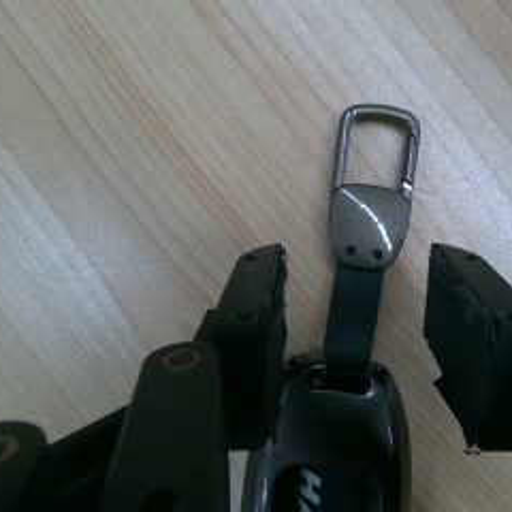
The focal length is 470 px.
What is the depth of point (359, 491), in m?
0.110
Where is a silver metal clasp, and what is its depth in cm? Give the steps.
Pixel: (370, 208)
Edges: (362, 267), (382, 104)
Apparent span = √((382 − 362)² + (267 − 104)²) = 164 px
Real span ≈ 4.3 cm
Distance from the camera = focal length × real span ÷ apparent span = 470 × 4.3 ÷ 164 = 12.3 cm
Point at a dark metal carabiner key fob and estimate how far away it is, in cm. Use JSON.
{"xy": [331, 464], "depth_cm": 10.9}
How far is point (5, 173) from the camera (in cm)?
13.0
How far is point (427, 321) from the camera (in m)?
0.114
